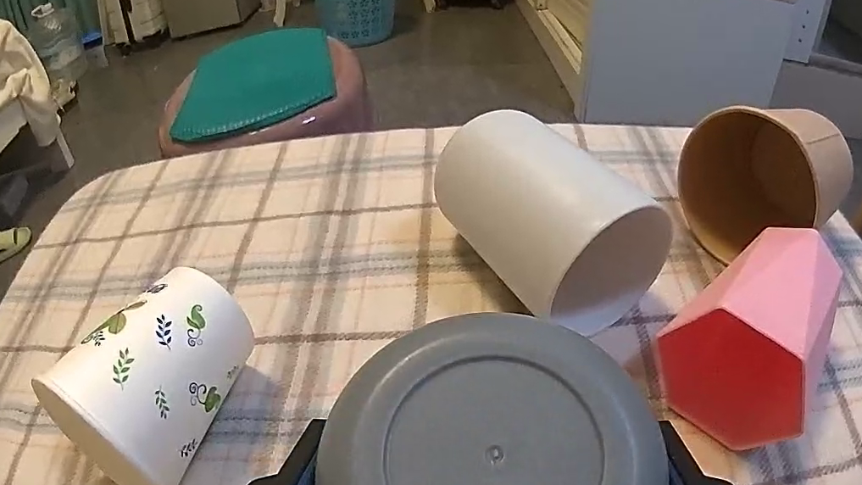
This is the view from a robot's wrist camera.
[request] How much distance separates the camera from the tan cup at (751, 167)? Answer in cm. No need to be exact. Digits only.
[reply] 30
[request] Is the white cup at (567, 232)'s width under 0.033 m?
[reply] no
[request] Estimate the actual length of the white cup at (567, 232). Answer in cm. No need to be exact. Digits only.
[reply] 11
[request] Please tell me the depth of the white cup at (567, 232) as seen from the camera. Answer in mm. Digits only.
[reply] 190
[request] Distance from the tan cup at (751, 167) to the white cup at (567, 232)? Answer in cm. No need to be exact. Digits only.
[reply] 19
